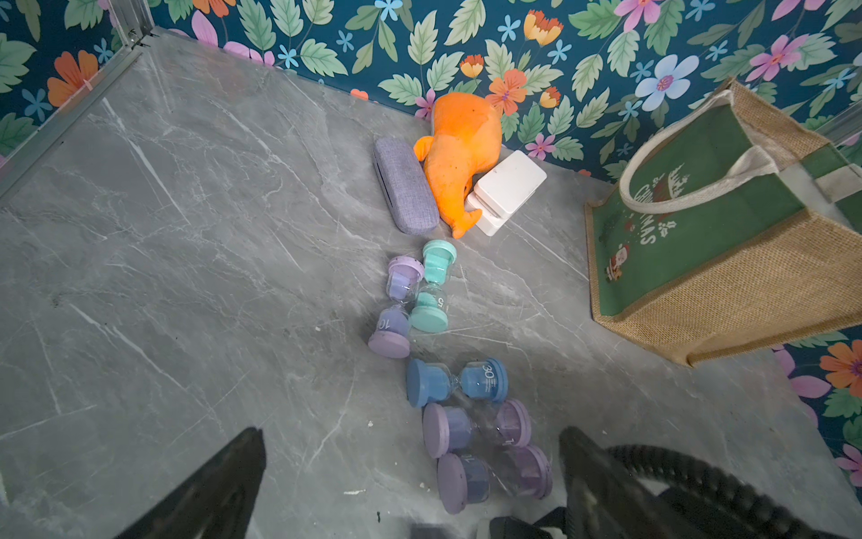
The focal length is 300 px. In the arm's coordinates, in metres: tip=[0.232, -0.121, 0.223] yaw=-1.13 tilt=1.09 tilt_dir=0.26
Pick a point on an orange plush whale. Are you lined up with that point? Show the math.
Orange plush whale: at (459, 149)
Where the gripper would land if lowered straight down: (337, 469)
Offset right in the picture ~ 0.112 m
Offset up in the picture ~ 0.361 m
Picture right, in the arm's axes = (cos(yaw), sin(yaw)) = (cos(-1.13), sin(-1.13)) = (0.427, -0.904)
Picture up, in the arm's axes = (-sin(yaw), cos(yaw)) = (0.904, 0.427)
Move = offset right * picture right + offset up * picture up = 0.112 * (0.427, -0.904) + 0.361 * (0.904, 0.427) = (0.374, 0.053) m
Goal = tip + move = (0.232, -0.121) + (0.374, 0.053) = (0.606, -0.068) m
Distance to move = sqrt(0.374**2 + 0.053**2) = 0.378 m
Lined up (within 0.02 m)? 0.378 >= 0.02, so no
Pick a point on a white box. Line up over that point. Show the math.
White box: at (509, 187)
Where the gripper would land if lowered straight down: (337, 469)
Offset right in the picture ~ 0.195 m
Offset up in the picture ~ 0.331 m
Picture right, in the arm's axes = (cos(yaw), sin(yaw)) = (cos(-1.13), sin(-1.13)) = (0.427, -0.904)
Picture up, in the arm's axes = (-sin(yaw), cos(yaw)) = (0.904, 0.427)
Move = offset right * picture right + offset up * picture up = 0.195 * (0.427, -0.904) + 0.331 * (0.904, 0.427) = (0.382, -0.035) m
Goal = tip + move = (0.232, -0.121) + (0.382, -0.035) = (0.614, -0.156) m
Distance to move = sqrt(0.382**2 + (-0.035)**2) = 0.384 m
Lined up before moving (within 0.02 m)? 0.384 >= 0.02, so no
